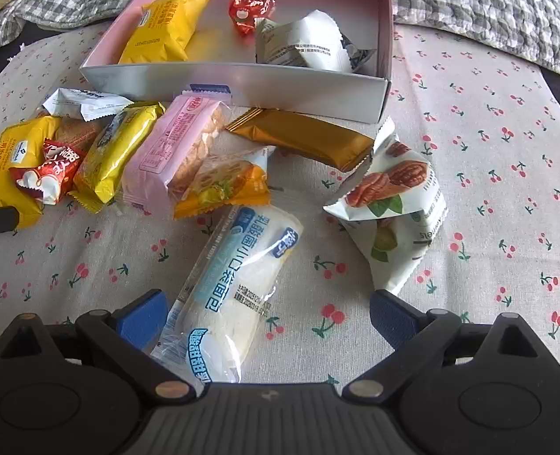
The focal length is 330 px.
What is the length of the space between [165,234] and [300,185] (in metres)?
0.088

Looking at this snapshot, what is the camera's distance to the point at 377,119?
21.9cm

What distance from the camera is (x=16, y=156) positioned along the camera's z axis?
191mm

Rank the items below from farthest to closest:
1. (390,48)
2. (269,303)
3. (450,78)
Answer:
1. (450,78)
2. (390,48)
3. (269,303)

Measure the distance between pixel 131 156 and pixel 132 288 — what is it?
0.278ft

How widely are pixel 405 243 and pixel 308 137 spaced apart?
0.303 feet

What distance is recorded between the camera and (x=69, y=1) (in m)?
0.363

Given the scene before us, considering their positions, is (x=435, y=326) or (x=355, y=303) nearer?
(x=435, y=326)

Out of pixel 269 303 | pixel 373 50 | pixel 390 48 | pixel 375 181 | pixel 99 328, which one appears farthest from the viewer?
pixel 373 50

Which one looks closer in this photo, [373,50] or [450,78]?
[373,50]

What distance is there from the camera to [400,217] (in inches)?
5.65

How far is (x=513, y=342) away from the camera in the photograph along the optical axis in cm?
7.1

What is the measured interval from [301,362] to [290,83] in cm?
17.1

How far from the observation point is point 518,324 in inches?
2.83

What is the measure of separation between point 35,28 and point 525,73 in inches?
29.25

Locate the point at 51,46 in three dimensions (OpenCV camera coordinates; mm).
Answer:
(-347, -274, 353)

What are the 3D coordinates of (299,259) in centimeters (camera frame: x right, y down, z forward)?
(1.1, 1.8, 18.1)

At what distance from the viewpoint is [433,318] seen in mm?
87

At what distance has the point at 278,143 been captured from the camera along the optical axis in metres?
0.206

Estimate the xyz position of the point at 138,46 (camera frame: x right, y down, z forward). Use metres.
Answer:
(-0.120, -0.154, 0.231)

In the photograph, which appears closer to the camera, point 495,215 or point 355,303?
point 355,303

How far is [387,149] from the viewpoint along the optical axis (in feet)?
0.536

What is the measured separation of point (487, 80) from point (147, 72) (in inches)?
12.38
